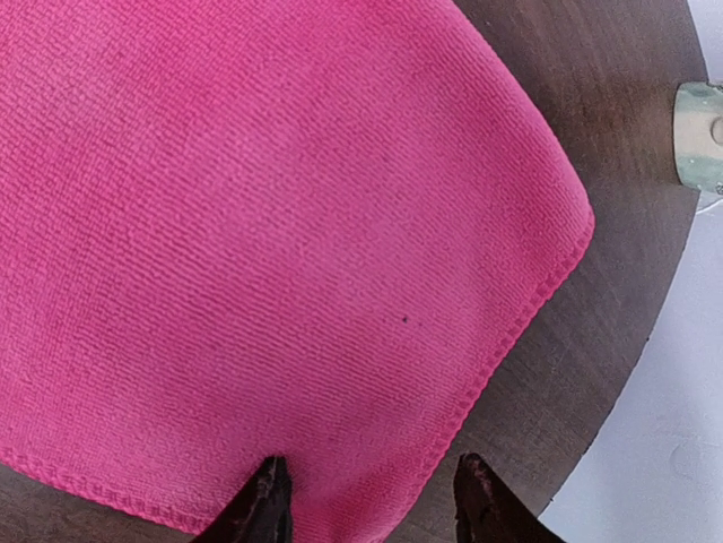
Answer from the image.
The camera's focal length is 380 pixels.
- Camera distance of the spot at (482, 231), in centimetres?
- The depth of the spot at (482, 231) is 9.5cm.
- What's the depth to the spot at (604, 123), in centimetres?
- The spot at (604, 123) appears at a camera distance of 13.2cm.
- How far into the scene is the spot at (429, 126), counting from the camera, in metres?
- The camera sees the spot at (429, 126) at a depth of 0.082m.
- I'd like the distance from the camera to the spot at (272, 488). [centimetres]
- From where the picture was taken, the spot at (272, 488) is about 7.6cm away.
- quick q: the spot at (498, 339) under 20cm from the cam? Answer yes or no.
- Yes.
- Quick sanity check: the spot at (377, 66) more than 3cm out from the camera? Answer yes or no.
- Yes.
